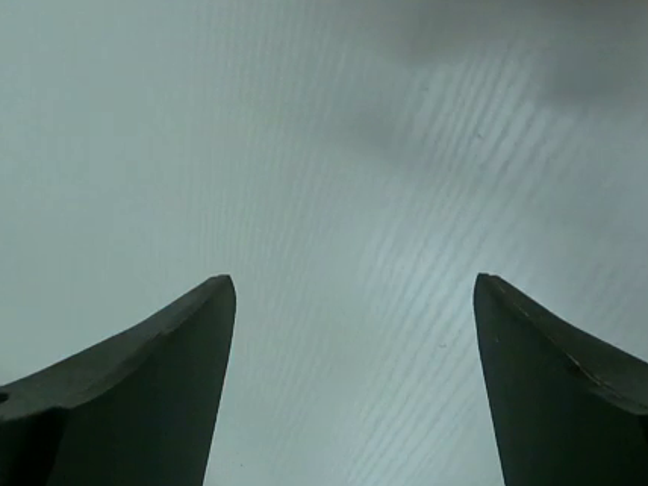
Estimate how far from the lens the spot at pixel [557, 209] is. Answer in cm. 19 cm
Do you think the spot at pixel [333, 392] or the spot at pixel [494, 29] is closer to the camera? the spot at pixel [494, 29]
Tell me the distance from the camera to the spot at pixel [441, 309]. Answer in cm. 24 cm
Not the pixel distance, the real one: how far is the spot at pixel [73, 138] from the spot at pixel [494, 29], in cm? 19 cm
